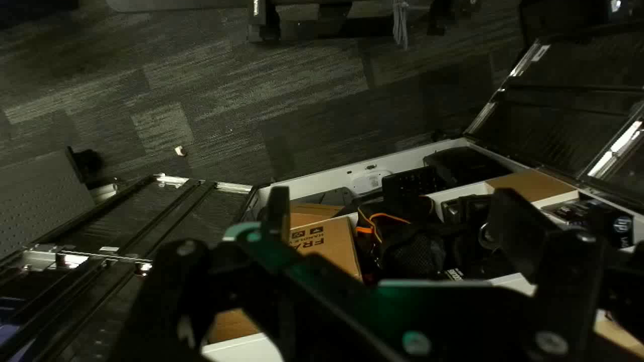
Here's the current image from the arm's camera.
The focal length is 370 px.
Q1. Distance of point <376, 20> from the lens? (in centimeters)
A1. about 133.8 centimeters

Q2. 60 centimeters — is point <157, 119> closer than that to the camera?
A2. no

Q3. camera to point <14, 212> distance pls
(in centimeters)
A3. about 115.6 centimeters

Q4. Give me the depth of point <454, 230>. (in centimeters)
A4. about 80.7 centimeters

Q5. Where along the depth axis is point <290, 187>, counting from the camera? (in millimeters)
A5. about 1431 millimeters

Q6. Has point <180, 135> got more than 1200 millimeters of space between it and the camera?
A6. yes

